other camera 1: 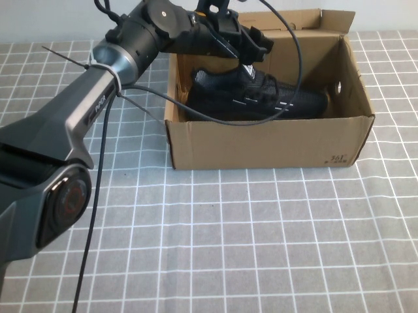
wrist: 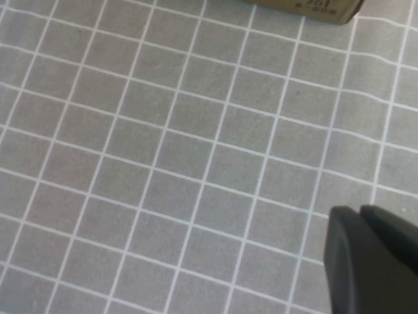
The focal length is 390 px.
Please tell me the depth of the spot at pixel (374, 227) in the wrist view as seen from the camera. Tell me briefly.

It's 0.095m away.

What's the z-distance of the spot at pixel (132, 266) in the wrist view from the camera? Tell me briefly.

Looks like 0.338m.

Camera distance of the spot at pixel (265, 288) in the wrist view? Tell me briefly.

Its depth is about 0.329m.

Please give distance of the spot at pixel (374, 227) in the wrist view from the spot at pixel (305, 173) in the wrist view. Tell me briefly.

Best guess: 0.258m.

